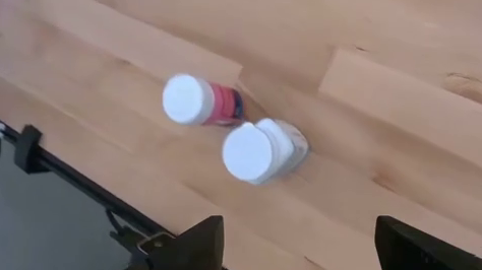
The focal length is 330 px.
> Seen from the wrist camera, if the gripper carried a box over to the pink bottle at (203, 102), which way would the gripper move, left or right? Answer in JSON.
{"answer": "left"}
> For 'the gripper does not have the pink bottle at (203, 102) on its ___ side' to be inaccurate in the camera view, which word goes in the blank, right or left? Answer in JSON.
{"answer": "left"}
